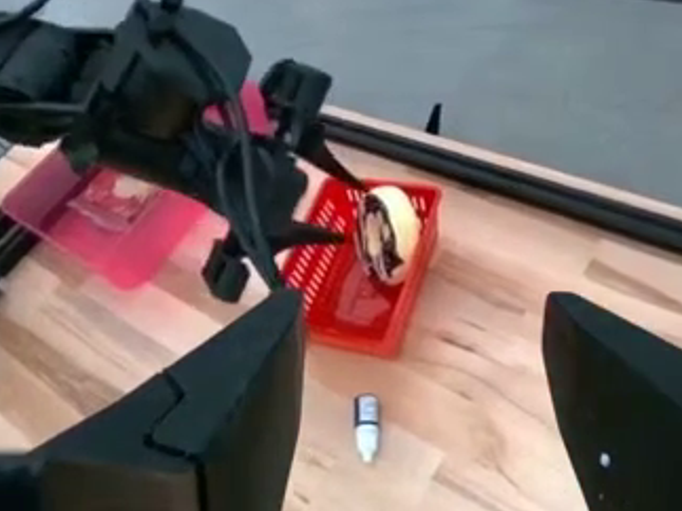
Prompt: Quick check: fingertips to the donut, along the approach axis, how far?
Response: 42 cm

